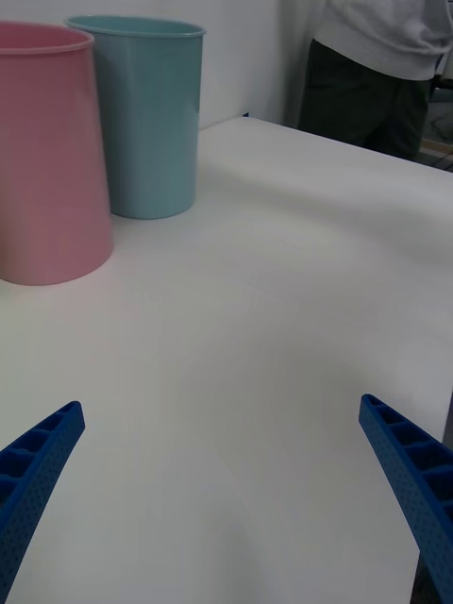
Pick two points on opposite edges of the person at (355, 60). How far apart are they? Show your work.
Actual size ≈ 34.9 cm
Edges: (309, 47), (430, 81)
Size in pixels = √((430 - 309)² + (81 - 47)²) = 126 px
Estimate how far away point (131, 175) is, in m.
0.456
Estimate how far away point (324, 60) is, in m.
0.960
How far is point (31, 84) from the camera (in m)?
0.266
